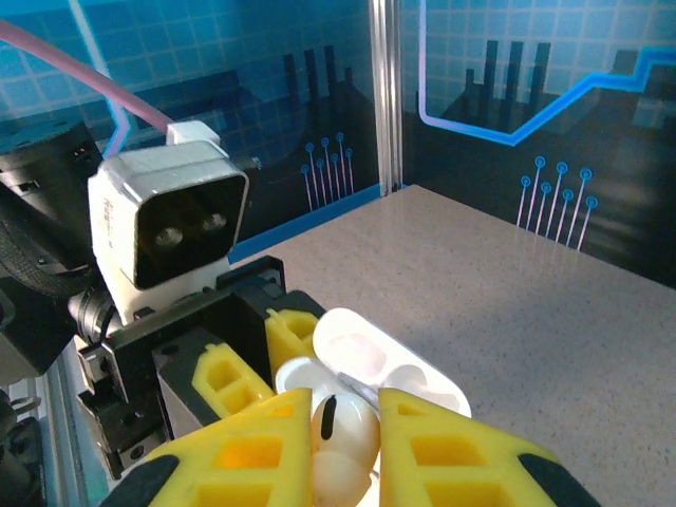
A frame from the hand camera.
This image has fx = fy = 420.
Operator: Let me know the depth of point (467, 240). Measure in cm.
Robot: about 71.6 cm
Operator: What's the z-distance of point (212, 390) from the camera, in cm?
Robot: about 13.5 cm
Operator: In terms of distance to the camera, which is greater: point (638, 74) or point (108, 114)?
Robot: point (108, 114)
Operator: Going by depth from the camera, is point (129, 135) the nearer one relative to point (329, 425)? Write 1 for yes and 0 for no.
Robot: 0
